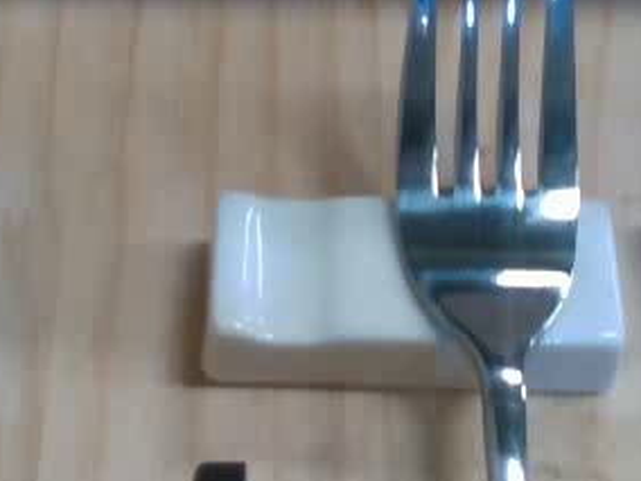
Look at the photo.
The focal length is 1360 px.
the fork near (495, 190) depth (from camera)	9.6 inches
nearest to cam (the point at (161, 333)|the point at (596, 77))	the point at (161, 333)
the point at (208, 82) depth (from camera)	11.1 inches
